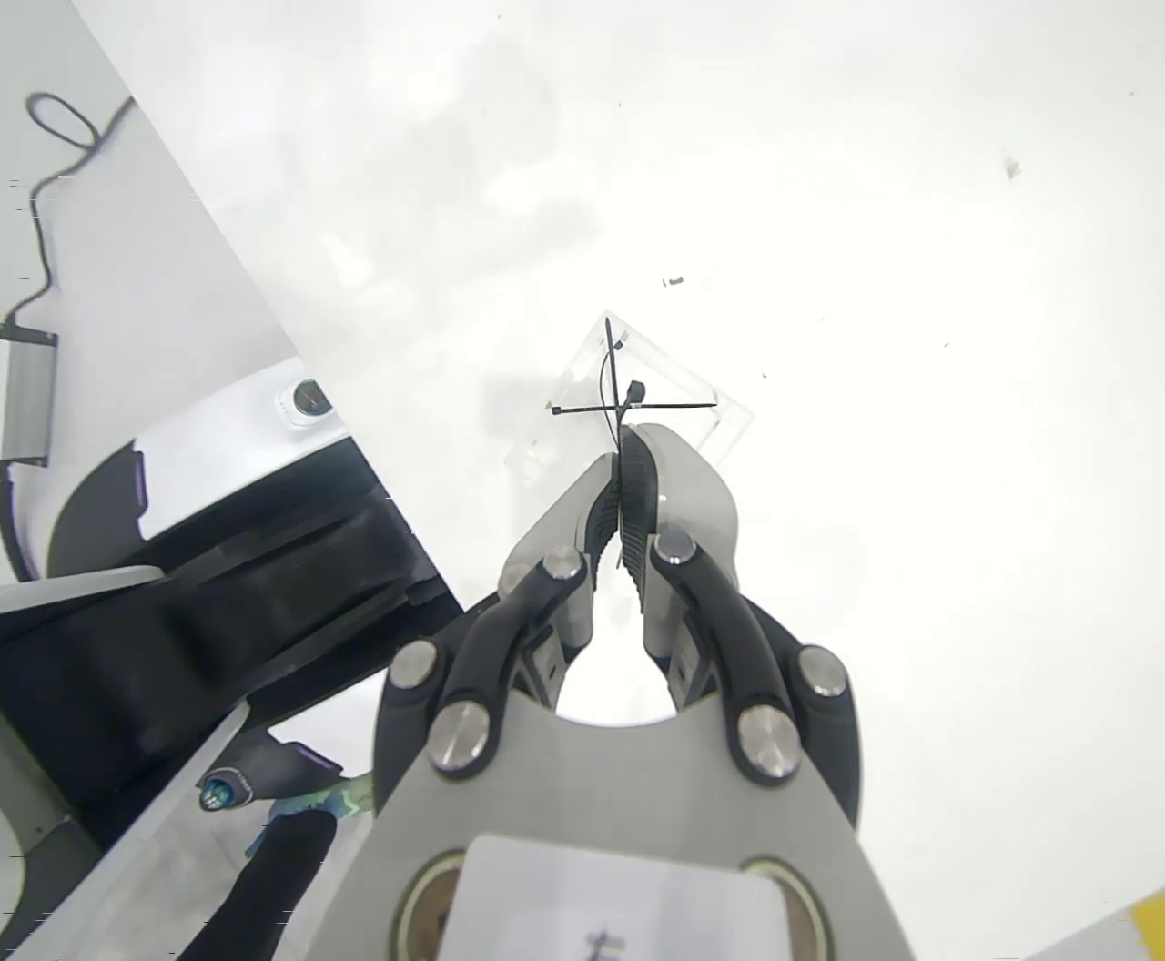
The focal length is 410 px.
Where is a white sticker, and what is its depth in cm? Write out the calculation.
Location: (528, 899)
Edge pixels: (455, 898), (782, 898)
Size in pixels = 782 - 455 = 327 px
Real size: about 3.5 cm
Depth = focal length * real size / size in pixels = 410 * 3.5 / 327 = 4.4 cm
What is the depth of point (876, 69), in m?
0.229
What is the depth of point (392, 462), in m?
0.246
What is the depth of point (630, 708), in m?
0.263
